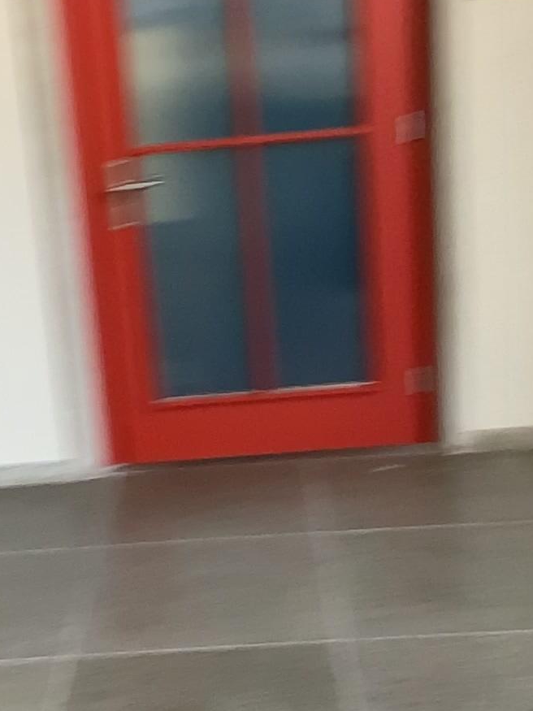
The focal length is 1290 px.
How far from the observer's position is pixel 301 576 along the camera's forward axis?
360 centimetres

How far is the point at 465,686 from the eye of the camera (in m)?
2.97

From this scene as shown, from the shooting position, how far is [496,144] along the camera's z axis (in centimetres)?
425

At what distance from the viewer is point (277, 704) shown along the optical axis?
2938 millimetres

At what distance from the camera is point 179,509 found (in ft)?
13.6

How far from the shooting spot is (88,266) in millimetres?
4365

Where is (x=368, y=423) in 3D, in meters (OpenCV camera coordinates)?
(0.36, 0.24, 4.53)

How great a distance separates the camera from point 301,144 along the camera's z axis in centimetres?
428

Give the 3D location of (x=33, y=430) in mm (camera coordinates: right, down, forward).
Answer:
(-812, 261, 4455)

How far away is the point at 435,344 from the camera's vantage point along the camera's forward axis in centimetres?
442

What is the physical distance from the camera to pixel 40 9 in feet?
13.4
